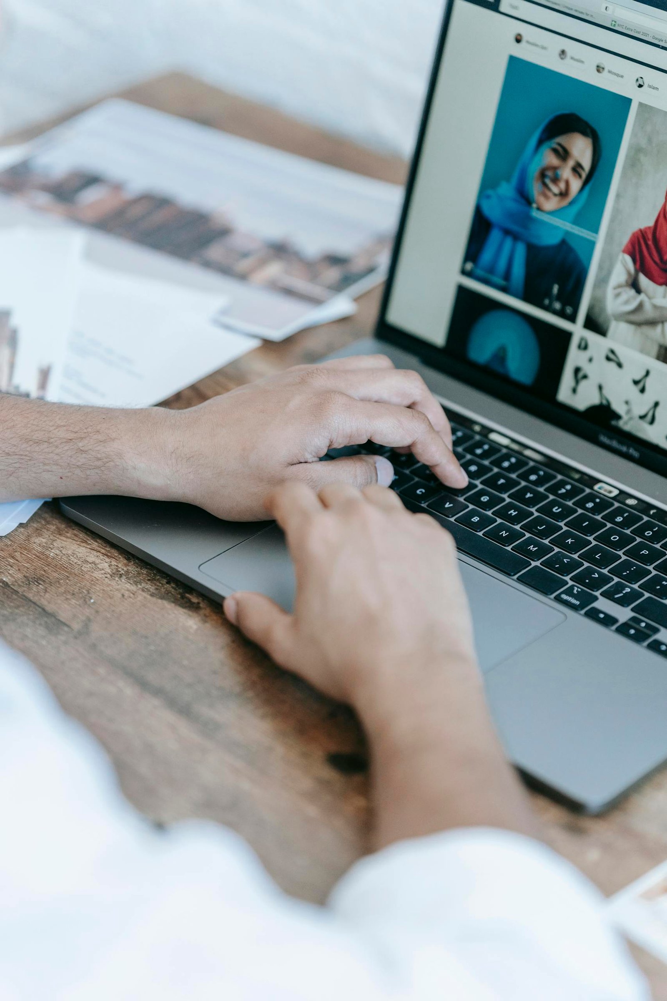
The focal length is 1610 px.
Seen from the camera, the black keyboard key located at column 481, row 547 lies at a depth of 871 millimeters.
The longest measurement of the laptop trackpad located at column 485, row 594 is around 190 millimeters.
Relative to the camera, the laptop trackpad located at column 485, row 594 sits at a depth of 842 millimeters.
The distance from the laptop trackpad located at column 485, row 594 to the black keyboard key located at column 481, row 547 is 38 millimeters.
